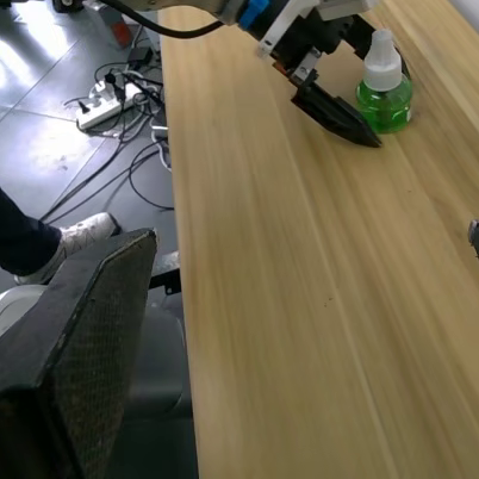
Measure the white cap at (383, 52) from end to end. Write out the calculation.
Real span ≈ 4.4 cm
Edges: (383, 30), (383, 91)
Span in pixels = 91 - 30 = 61 px
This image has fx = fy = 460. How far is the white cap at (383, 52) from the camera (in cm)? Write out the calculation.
Distance = focal length * real span / span in pixels = 460 * 4.4 / 61 = 33.2 cm
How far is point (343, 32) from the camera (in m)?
0.33
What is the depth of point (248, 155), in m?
0.37
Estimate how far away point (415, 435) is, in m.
0.23
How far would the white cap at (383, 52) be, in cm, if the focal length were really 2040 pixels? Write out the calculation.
Distance = focal length * real span / span in pixels = 2040 * 4.4 / 61 = 147.1 cm
